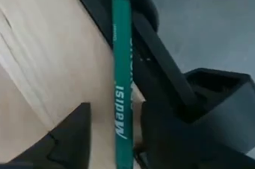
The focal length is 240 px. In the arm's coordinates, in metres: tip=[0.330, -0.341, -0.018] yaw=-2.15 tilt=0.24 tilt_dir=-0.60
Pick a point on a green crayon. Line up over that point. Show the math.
Green crayon: at (120, 88)
Where the gripper would land: (117, 114)
Gap right in the picture ≈ -0.001 m
Gap up in the picture ≈ 0.016 m
Picture right, in the arm's axes = (cos(yaw), sin(yaw)) = (cos(-2.15), sin(-2.15)) = (-0.547, -0.837)
Picture up, in the arm's axes = (-sin(yaw), cos(yaw)) = (0.837, -0.547)
Move = gap right × picture right + gap up × picture up = -0.001 × (-0.547, -0.837) + 0.016 × (0.837, -0.547) = (0.014, -0.008) m
Goal = tip + move = (0.330, -0.341) + (0.014, -0.008) = (0.344, -0.349) m
Length of the move = √(0.014² + (-0.008)²) = 0.016 m
Lined up before the move (within 0.02 m)? 0.016 < 0.02, so yes
